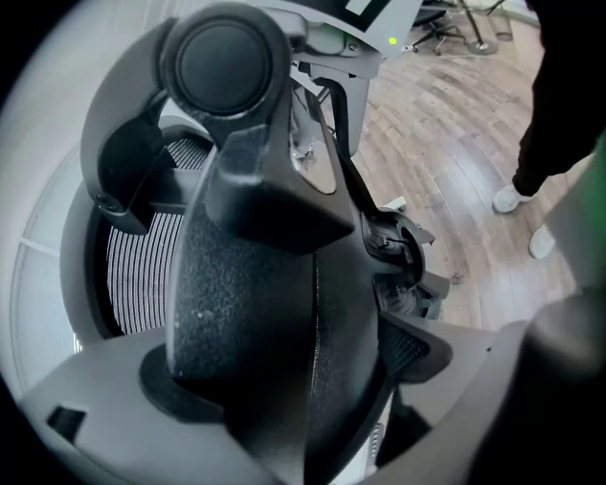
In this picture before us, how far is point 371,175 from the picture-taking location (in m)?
1.089

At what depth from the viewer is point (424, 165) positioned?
28.30 inches

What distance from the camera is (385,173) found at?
97.9 cm

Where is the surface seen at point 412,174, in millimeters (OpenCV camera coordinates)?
(743, -464, 794)

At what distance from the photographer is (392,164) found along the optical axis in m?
0.925

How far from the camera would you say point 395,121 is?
2.929ft

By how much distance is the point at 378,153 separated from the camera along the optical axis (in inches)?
40.99

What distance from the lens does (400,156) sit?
86.9 cm

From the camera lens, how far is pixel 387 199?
0.950 metres

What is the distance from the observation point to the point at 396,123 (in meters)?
0.886

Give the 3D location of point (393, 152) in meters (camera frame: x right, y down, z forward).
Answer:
(0.712, -0.707, 0.917)

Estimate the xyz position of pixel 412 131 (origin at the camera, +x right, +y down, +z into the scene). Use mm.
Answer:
(829, -848, 780)
